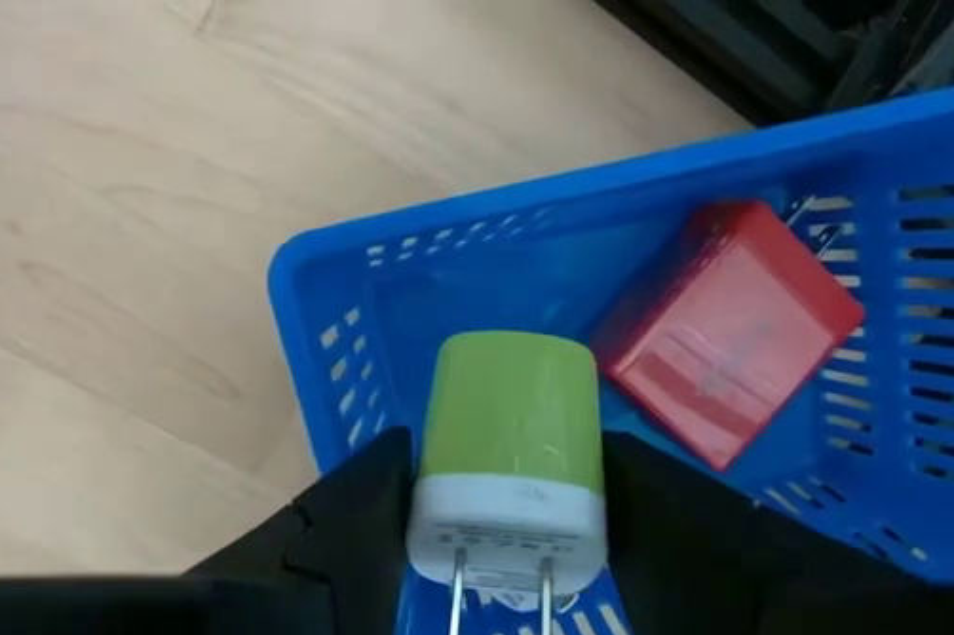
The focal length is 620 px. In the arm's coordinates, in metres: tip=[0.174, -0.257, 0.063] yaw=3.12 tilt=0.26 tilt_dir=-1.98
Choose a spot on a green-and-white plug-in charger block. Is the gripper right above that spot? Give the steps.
Green-and-white plug-in charger block: pixel (508, 455)
Spot straight below the gripper: (499, 450)
Error right in the picture ≈ -0.004 m
Error up in the picture ≈ 0.007 m
Picture right, in the arm's axes = (cos(yaw), sin(yaw)) = (cos(3.12), sin(3.12)) = (-1.000, 0.022)
Picture up, in the arm's axes = (-sin(yaw), cos(yaw)) = (-0.022, -1.000)
Move = error right × picture right + error up × picture up = -0.004 × (-1.000, 0.022) + 0.007 × (-0.022, -1.000) = (0.004, -0.007) m
Goal = tip + move = (0.174, -0.257) + (0.004, -0.007) = (0.178, -0.264) m
Length of the move = √(0.004² + (-0.007)²) = 0.008 m
Lined up (within 0.02 m)? 0.008 < 0.02, so yes
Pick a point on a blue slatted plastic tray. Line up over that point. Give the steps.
Blue slatted plastic tray: pixel (896, 362)
Spot straight below the gripper: (499, 450)
Error right in the picture ≈ 0.110 m
Error up in the picture ≈ 0.009 m
Picture right, in the arm's axes = (cos(yaw), sin(yaw)) = (cos(3.12), sin(3.12)) = (-1.000, 0.022)
Picture up, in the arm's axes = (-sin(yaw), cos(yaw)) = (-0.022, -1.000)
Move = error right × picture right + error up × picture up = 0.110 × (-1.000, 0.022) + 0.009 × (-0.022, -1.000) = (-0.110, -0.007) m
Goal = tip + move = (0.174, -0.257) + (-0.110, -0.007) = (0.064, -0.264) m
Length of the move = √((-0.110)² + (-0.007)²) = 0.110 m
Lined up already (within 0.02 m)? 0.110 ≥ 0.02, so no
